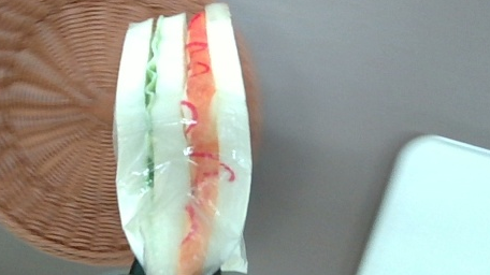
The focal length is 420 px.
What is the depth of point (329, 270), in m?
0.448
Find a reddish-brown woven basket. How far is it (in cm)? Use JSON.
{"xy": [40, 122], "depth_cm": 43.2}
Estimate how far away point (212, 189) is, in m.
0.137
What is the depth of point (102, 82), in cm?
42.6
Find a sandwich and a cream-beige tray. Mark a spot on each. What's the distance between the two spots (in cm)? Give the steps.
Sandwich: at (184, 157), depth ≈ 14.3 cm
Cream-beige tray: at (469, 252), depth ≈ 43.6 cm
Gap in the image plane ≈ 30.7 cm
Depth gap = 43.6 − 14.3 = 29.3 cm
Distance = √(gap in the image plane² + depth gap²) = √(30.7² + 29.3²) = 42.4 cm
